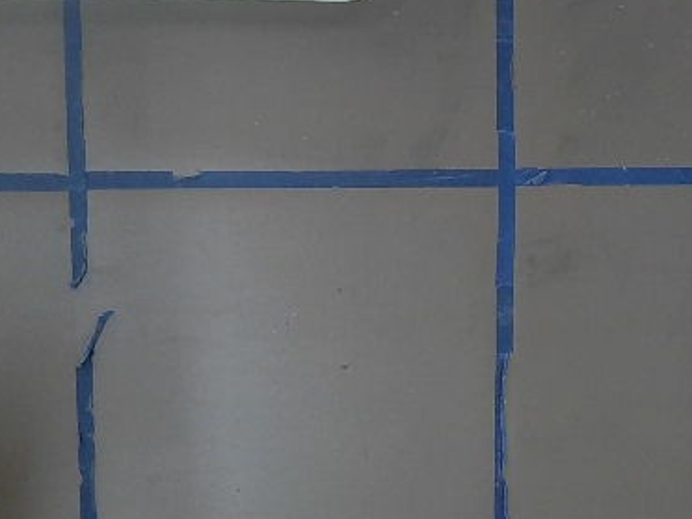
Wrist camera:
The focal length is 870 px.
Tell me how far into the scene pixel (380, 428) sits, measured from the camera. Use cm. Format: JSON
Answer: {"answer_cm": 51.1}
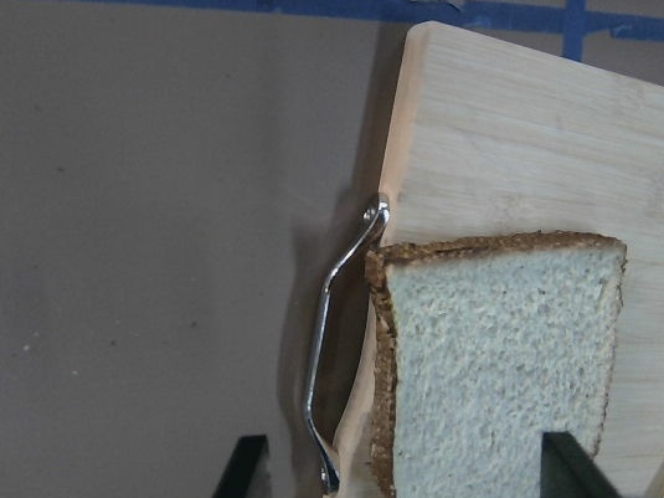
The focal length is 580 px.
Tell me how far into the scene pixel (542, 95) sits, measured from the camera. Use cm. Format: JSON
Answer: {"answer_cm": 21.2}
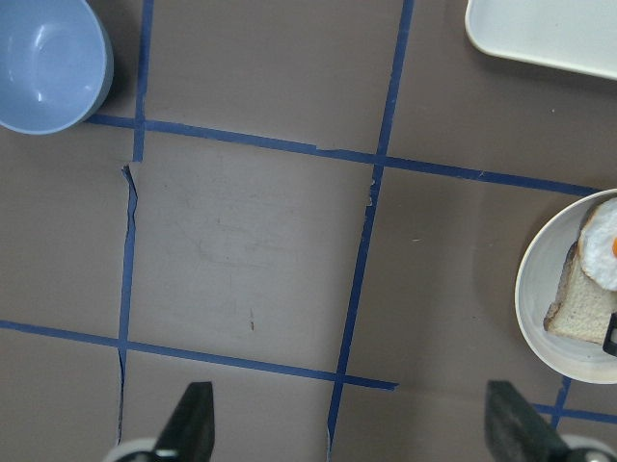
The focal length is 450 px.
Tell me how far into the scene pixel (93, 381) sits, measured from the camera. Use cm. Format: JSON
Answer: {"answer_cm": 50.4}
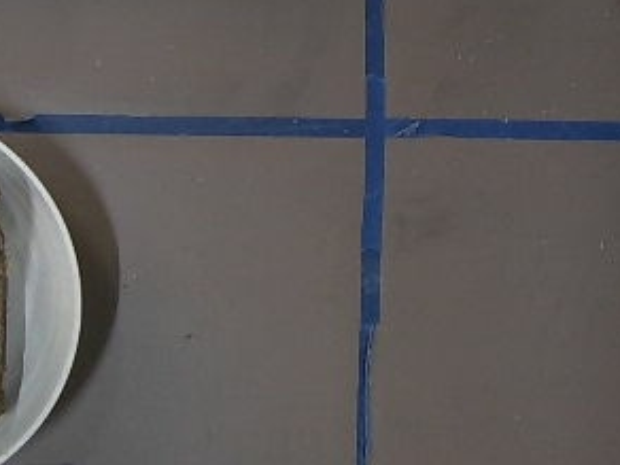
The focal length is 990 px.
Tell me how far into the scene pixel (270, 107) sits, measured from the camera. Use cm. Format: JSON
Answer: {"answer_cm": 50.3}
